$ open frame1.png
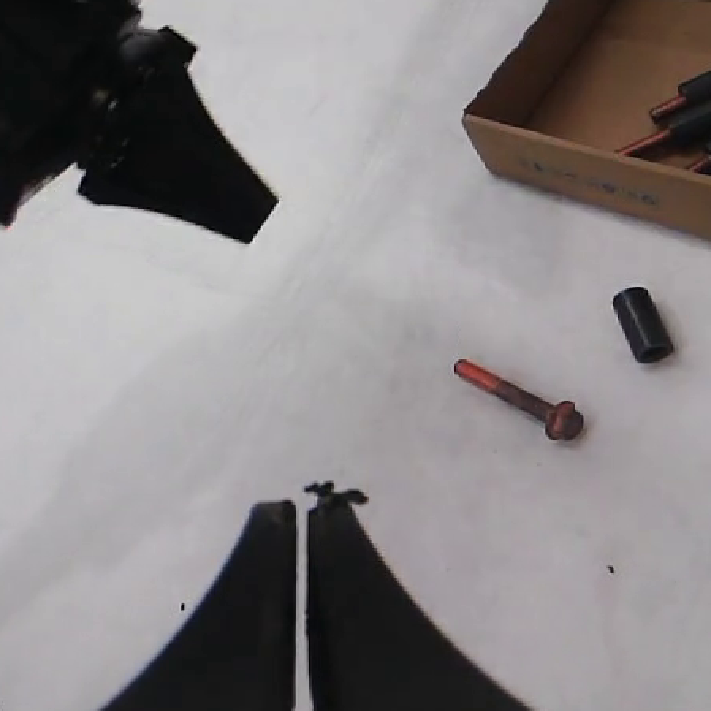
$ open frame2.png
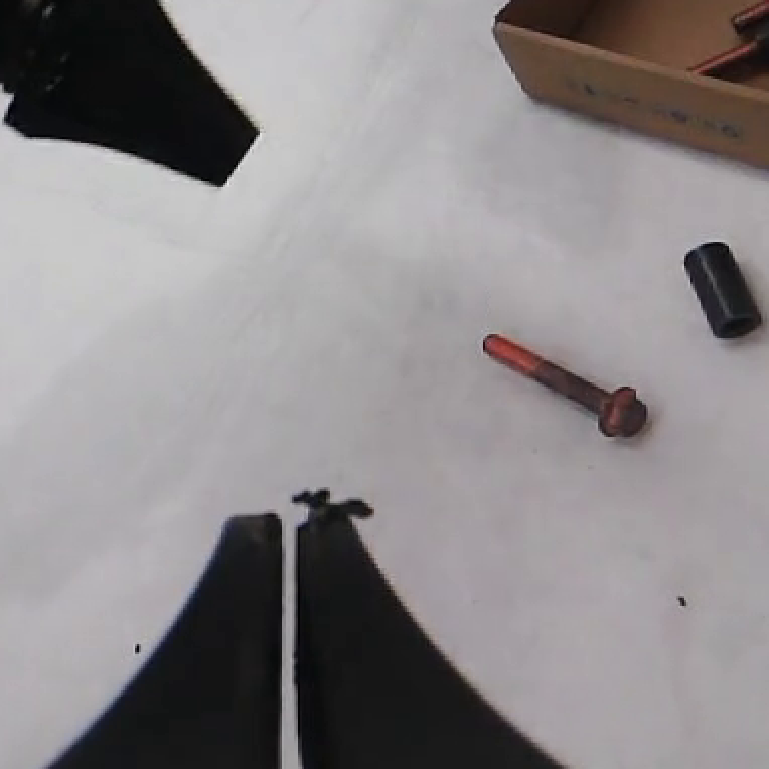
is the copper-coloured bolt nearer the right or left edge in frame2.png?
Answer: Right
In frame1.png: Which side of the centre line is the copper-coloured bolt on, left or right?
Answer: Right
